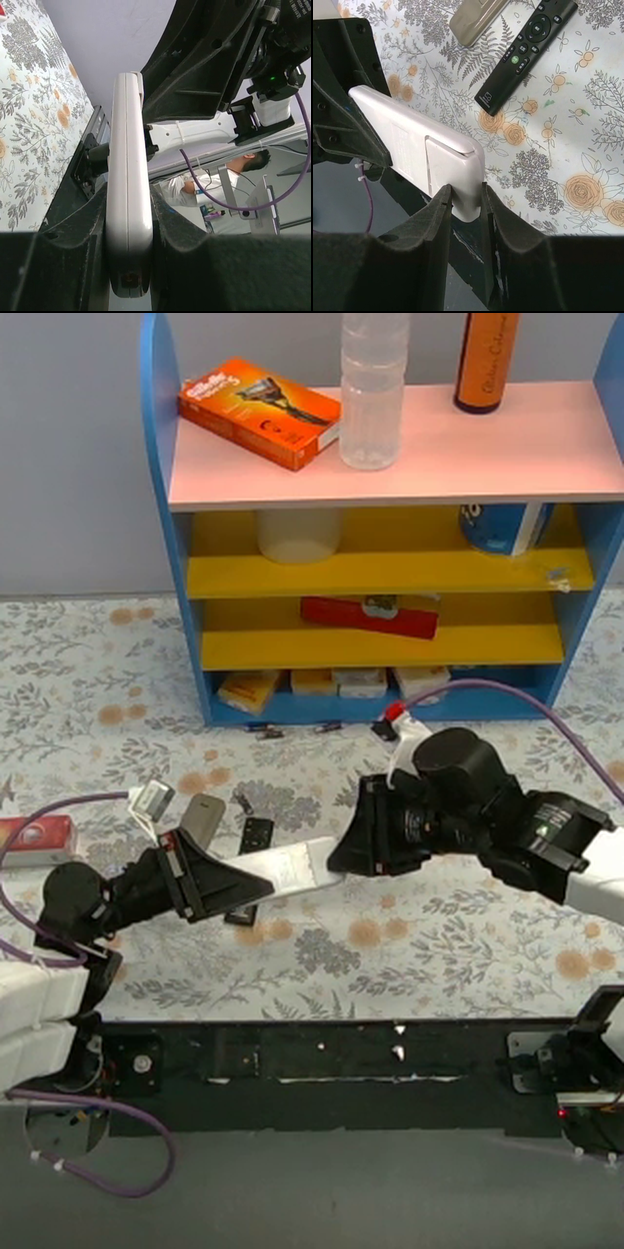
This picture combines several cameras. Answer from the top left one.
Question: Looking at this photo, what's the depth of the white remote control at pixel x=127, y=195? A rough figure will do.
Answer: Approx. 9cm

